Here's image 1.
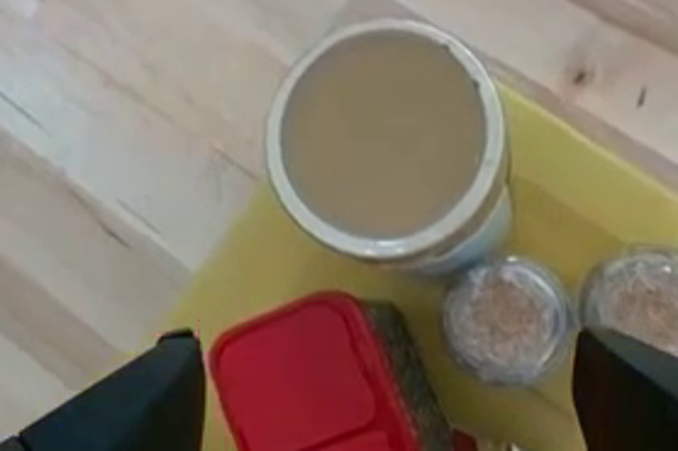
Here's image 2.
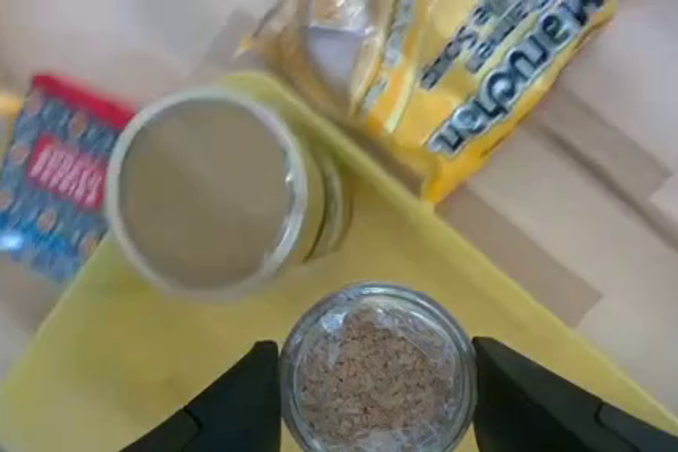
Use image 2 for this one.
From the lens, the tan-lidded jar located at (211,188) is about 140 millimeters away.
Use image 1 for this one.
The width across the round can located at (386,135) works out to 59 millimeters.
